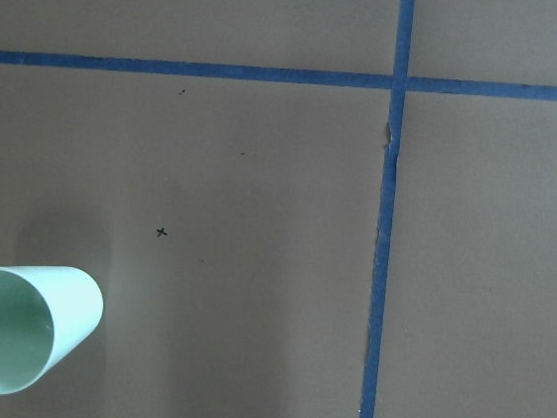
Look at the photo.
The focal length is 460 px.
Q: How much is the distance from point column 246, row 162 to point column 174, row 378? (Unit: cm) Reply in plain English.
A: 17.1 centimeters
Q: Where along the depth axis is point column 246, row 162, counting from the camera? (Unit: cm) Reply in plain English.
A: Looks like 33.8 centimeters.
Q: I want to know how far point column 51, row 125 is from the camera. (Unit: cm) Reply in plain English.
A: 35.2 centimeters.
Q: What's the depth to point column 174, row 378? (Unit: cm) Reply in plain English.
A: 34.3 centimeters.
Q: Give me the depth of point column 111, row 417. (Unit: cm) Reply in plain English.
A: It's roughly 34.7 centimeters from the lens.
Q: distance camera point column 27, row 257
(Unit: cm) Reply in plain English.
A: The camera is 35.4 centimeters from point column 27, row 257.
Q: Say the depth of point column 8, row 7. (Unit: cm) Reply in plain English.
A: Estimated at 35.6 centimeters.
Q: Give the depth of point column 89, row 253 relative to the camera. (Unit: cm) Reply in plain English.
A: About 34.9 centimeters from the camera.
